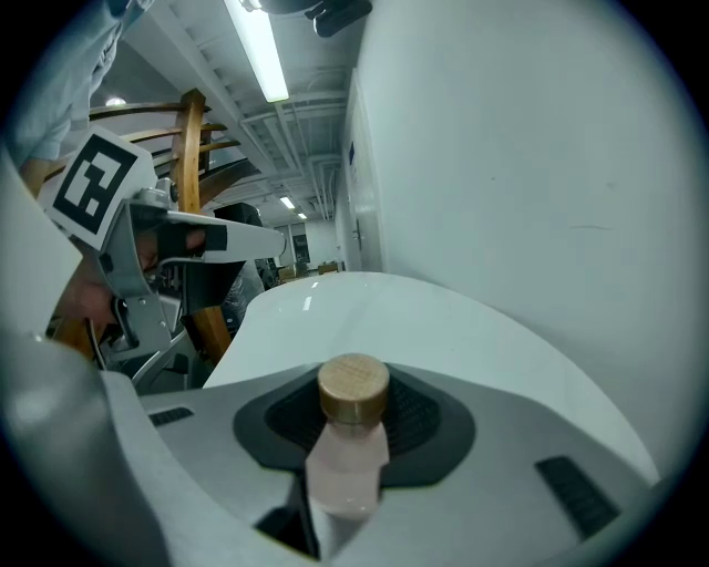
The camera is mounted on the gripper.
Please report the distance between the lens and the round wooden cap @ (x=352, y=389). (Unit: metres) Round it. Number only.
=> 0.07
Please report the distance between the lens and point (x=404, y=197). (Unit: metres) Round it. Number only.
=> 0.58
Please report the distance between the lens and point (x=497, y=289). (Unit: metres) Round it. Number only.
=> 0.25
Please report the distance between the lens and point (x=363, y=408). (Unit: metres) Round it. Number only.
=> 0.07
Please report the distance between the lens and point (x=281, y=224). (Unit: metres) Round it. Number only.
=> 3.10
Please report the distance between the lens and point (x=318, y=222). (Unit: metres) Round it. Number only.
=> 3.20
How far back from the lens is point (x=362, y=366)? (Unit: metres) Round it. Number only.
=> 0.09
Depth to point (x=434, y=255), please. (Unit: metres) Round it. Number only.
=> 0.45
